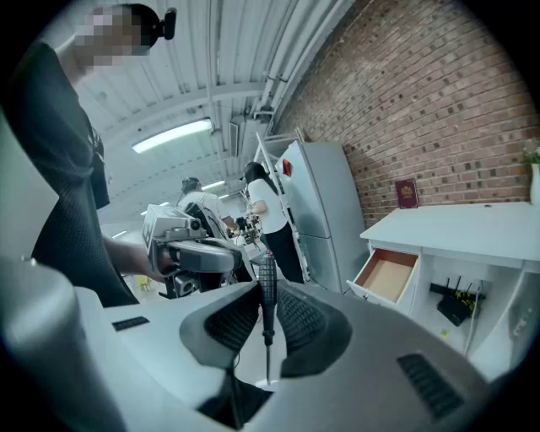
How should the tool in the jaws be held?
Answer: By its handle, tip pointing away
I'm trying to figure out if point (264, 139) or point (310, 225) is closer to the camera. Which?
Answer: point (310, 225)
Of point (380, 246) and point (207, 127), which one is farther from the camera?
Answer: point (207, 127)
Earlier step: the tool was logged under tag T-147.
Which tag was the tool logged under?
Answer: T-147
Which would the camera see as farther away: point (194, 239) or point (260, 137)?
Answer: point (260, 137)
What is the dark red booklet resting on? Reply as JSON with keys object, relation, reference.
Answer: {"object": "dark red booklet", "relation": "on", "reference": "white cabinet"}
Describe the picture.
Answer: A gripper holds a screwdriver in a workshop-like room with people, a fridge, a brick wall and a white cabinet with an open drawer.
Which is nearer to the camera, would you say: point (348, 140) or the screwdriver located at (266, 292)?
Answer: the screwdriver located at (266, 292)
